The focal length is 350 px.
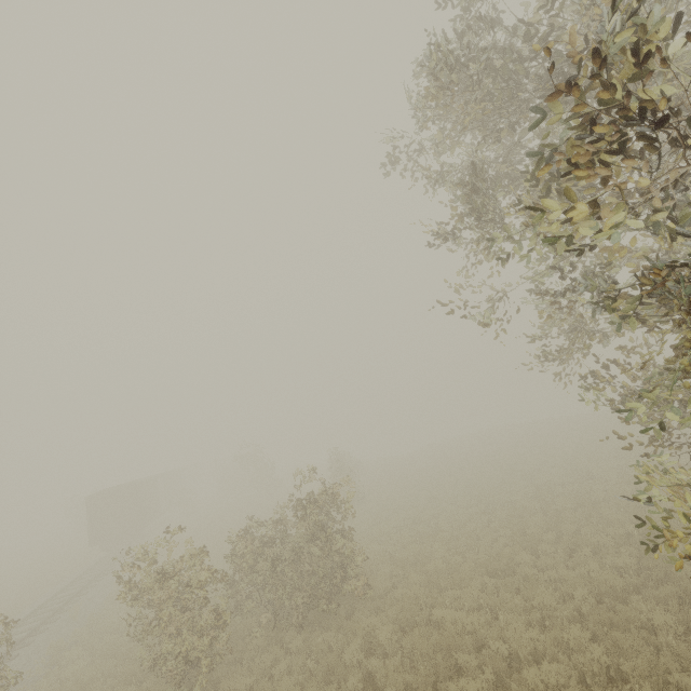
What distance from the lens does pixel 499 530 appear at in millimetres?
14773

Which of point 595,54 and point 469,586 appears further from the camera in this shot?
point 469,586

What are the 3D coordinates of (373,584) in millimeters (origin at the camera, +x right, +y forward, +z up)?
(972, 12195, -8441)

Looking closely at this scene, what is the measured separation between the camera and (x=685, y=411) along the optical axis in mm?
6758

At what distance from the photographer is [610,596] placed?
8.95 metres

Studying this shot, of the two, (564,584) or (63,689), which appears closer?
(564,584)

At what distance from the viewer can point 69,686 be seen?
1077cm

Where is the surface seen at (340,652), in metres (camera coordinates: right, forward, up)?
(-0.13, 9.54, -8.48)

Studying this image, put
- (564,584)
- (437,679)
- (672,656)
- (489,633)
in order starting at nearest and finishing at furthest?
(672,656) → (437,679) → (489,633) → (564,584)

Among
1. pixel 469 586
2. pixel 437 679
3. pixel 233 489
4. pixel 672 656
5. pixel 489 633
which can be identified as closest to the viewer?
pixel 672 656

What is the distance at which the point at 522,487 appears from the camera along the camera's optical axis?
63.9ft

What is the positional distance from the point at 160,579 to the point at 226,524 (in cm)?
2207

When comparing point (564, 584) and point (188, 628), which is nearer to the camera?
point (188, 628)

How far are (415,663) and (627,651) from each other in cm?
454

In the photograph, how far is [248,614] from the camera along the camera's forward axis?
12.1m

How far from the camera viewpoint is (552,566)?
436 inches

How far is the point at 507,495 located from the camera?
19156 mm

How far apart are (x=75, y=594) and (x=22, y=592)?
1048 centimetres

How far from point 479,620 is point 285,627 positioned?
6.29 metres
